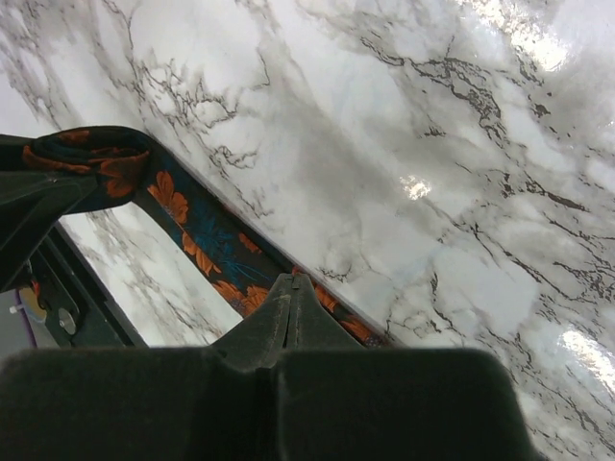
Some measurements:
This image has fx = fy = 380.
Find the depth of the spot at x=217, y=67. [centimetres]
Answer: 19.6
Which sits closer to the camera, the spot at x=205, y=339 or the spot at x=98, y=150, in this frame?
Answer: spot at x=98, y=150
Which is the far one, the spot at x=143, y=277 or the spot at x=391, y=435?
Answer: spot at x=143, y=277
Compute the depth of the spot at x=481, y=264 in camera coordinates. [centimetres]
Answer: 15.1
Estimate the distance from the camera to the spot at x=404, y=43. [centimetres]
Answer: 14.4
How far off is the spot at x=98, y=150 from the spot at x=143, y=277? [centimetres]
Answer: 11.8
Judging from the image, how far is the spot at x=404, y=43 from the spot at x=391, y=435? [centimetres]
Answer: 14.8
